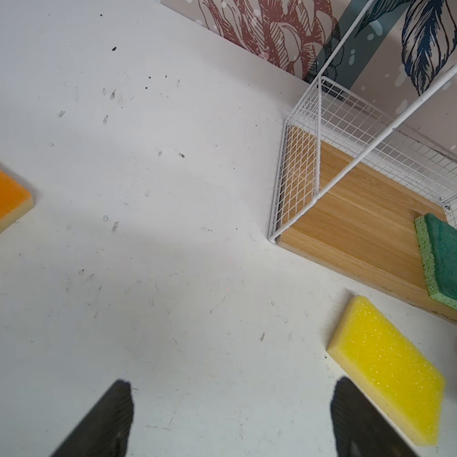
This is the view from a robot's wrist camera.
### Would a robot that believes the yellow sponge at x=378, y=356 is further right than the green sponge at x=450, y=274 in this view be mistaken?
yes

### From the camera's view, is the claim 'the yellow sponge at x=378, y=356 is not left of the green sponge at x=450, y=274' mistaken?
yes

